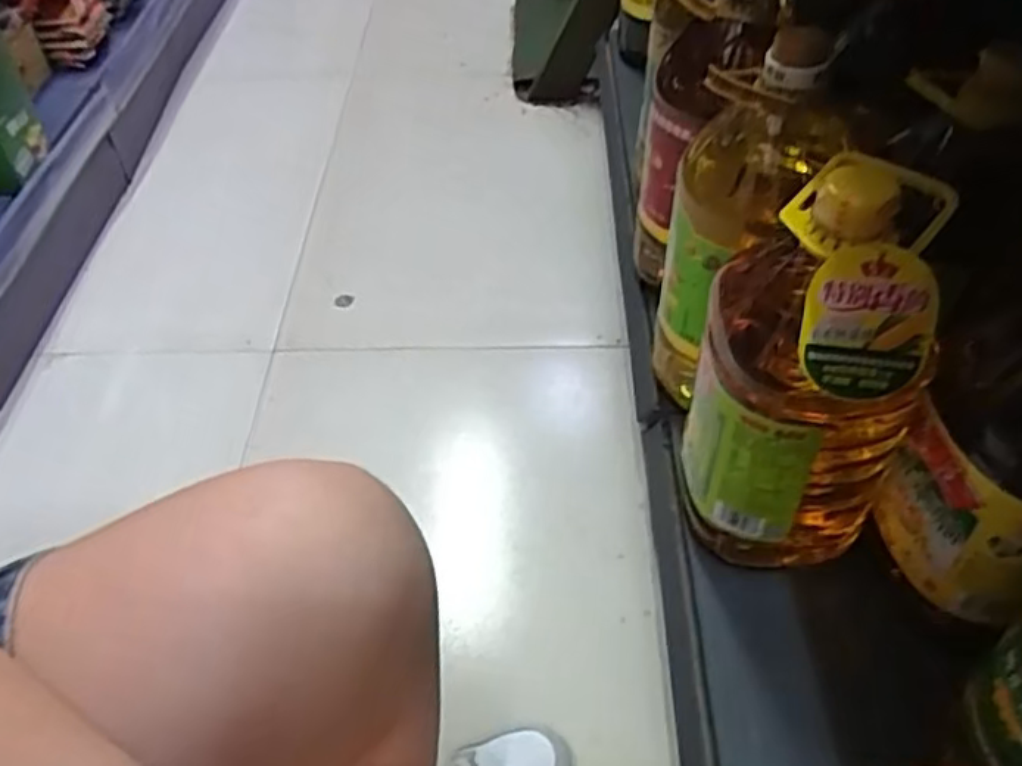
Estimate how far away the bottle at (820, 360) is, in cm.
63.1
